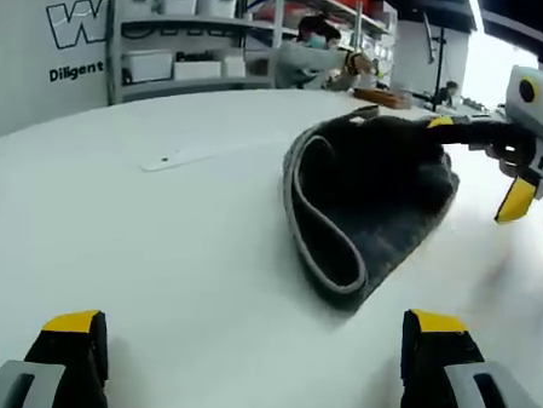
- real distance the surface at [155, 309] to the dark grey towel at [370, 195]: 21.5 centimeters
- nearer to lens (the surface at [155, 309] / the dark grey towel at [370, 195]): the surface at [155, 309]
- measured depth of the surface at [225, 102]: 72.6 centimeters
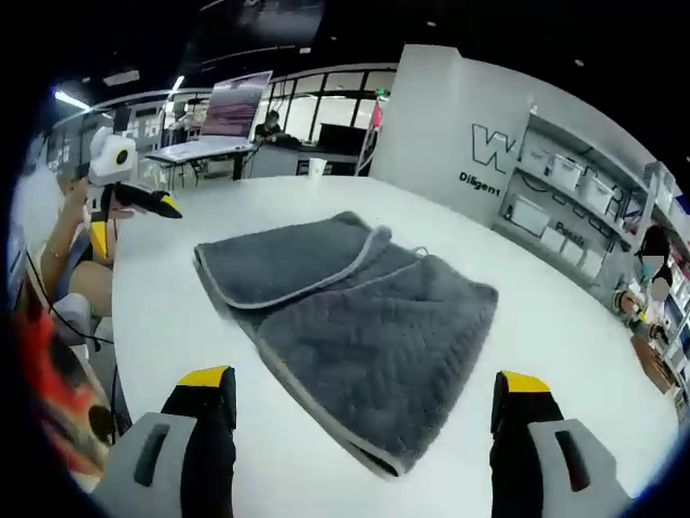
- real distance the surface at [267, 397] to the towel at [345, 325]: 11.0 centimeters
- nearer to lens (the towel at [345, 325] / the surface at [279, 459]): the surface at [279, 459]
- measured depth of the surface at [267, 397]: 15.6 centimeters
